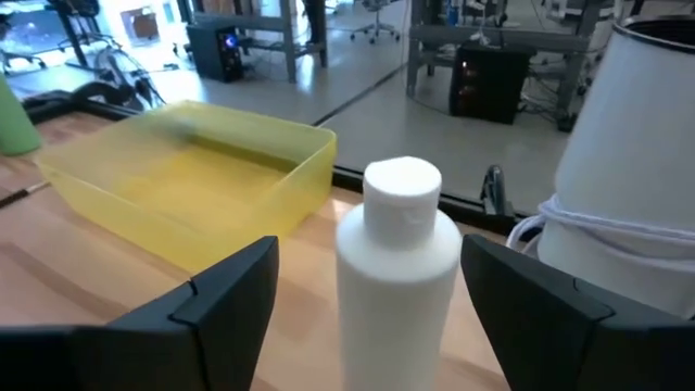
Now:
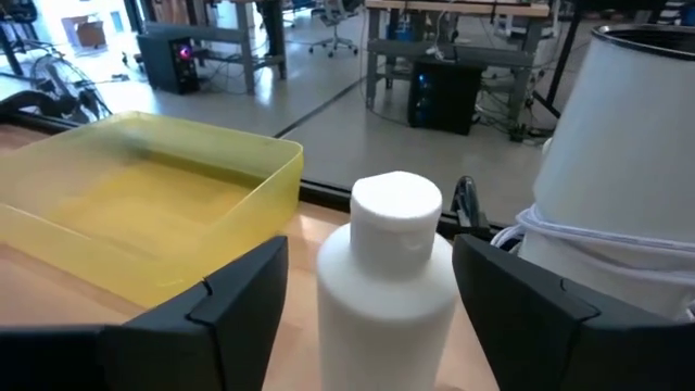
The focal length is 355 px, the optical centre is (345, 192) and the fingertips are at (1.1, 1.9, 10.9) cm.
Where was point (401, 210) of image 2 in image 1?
[404, 189]
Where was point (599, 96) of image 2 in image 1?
[616, 90]
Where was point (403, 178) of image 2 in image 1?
[410, 163]
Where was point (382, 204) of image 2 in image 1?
[389, 184]
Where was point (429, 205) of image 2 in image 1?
[428, 185]
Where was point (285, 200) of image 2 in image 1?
[318, 184]
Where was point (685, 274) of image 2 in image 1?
[692, 262]
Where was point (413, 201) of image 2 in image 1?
[415, 181]
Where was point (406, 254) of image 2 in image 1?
[410, 227]
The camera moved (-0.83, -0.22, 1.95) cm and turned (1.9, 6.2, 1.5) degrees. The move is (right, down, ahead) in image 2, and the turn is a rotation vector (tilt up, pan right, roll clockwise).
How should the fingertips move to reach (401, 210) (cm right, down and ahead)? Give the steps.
Same point in image 1: (404, 189)
Lens distortion: small
Corrected for the turn = (404, 189) rotated by (-1.9, -6.2, -1.5) degrees = (365, 200)
Disparity in x = 365 - 401 = -36 px
Pixels from centre = 365 - 345 = 20 px
Depth = (focal length · move right - pixels from centre · move ahead) / disparity = (355 · (-0.83) - 20 · 1.95) / (-36) = (-294.65 - 39) / (-36) = -333.65 / (-36) = 9.3 cm
Right of the camera = (x - centre x) · depth / focal length = (401 - 345) · 9.3 / 355 = 1.5 cm
Down from the camera = (y - centre y) · depth / focal length = (210 - 192) · 9.3 / 355 = 0.5 cm
From the fingertips = (right, down, depth) - fingertips = (1.5, 0.5, 9.3) - (1.1, 1.9, 10.9) = (0.4, -1.4, -1.6) cm
Between the fingers? no
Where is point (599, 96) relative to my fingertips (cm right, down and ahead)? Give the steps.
Same point in image 1: (616, 90)
Lens distortion: small
Corrected for the turn = (616, 90) rotated by (-1.9, -6.2, -1.5) degrees = (555, 103)
Disparity in x = 555 - 599 = -44 px
Pixels from centre = 555 - 345 = 210 px
Depth = (focal length · move right - pixels from centre · move ahead) / disparity = (355 · (-0.83) - 210 · 1.95) / (-44) = (-294.65 - 409.5) / (-44) = -704.15 / (-44) = 16.0 cm
Right of the camera ≈ 11.6 cm
Down from the camera ≈ -4.4 cm
From the fingertips = (right, down, depth) - fingertips = (11.6, -4.4, 16.0) - (1.1, 1.9, 10.9) = (10.5, -6.3, 5.1) cm
Between the fingers? no
